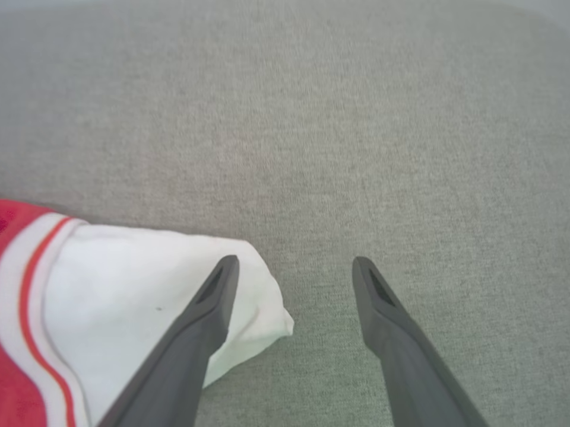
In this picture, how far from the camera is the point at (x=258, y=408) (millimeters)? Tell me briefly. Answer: The point at (x=258, y=408) sits 139 millimeters from the camera.
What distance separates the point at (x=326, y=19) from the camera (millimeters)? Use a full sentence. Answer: From the lens, the point at (x=326, y=19) is about 243 millimeters away.
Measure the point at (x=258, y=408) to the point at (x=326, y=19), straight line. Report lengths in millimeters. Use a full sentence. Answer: The point at (x=326, y=19) lies at a distance from the point at (x=258, y=408) of about 280 millimeters.
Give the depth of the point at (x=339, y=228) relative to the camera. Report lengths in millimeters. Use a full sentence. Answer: The estimated depth of the point at (x=339, y=228) from the camera is 168 millimeters.
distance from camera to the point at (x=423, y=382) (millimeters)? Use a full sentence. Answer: Judging by eye, the point at (x=423, y=382) is 64 millimeters from the camera.
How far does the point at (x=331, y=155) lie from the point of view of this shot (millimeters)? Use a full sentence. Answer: The distance from the camera to the point at (x=331, y=155) comes out to 185 millimeters.
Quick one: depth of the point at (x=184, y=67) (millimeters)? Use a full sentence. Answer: The point at (x=184, y=67) appears at a camera distance of 208 millimeters.
